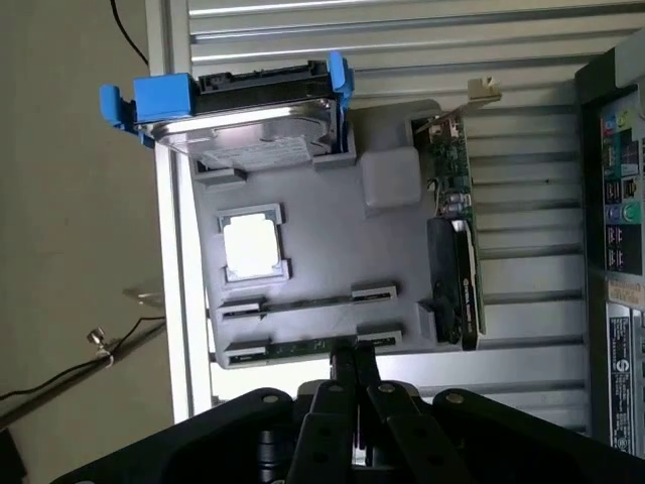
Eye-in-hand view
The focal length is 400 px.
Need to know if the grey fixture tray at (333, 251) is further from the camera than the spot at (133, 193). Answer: No.
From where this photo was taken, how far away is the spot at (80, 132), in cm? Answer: Roughly 119.3 cm from the viewpoint.
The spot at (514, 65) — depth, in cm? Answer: Maybe 33.2 cm.
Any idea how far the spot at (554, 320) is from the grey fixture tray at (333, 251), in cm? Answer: I'd say 20.0 cm.
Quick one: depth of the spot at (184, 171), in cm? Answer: About 34.9 cm.
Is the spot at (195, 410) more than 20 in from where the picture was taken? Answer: No.
